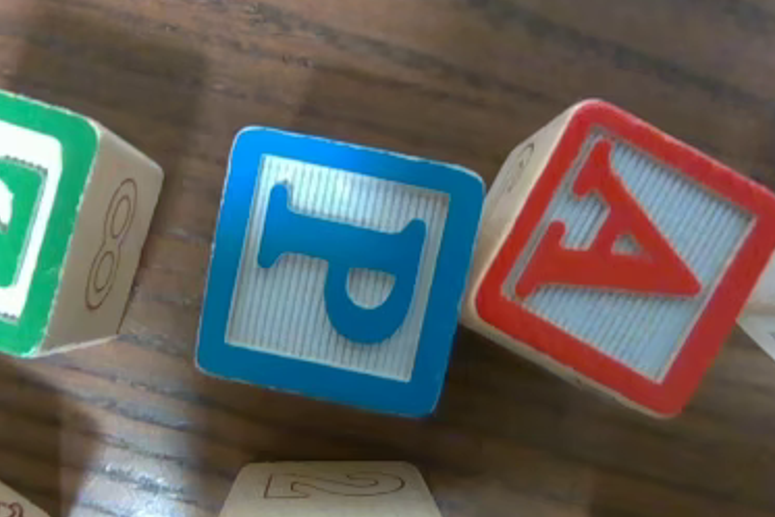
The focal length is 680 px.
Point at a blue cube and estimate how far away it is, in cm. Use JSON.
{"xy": [345, 235], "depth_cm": 7.9}
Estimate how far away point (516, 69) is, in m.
0.11
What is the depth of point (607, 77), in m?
0.11
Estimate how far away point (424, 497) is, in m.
0.09
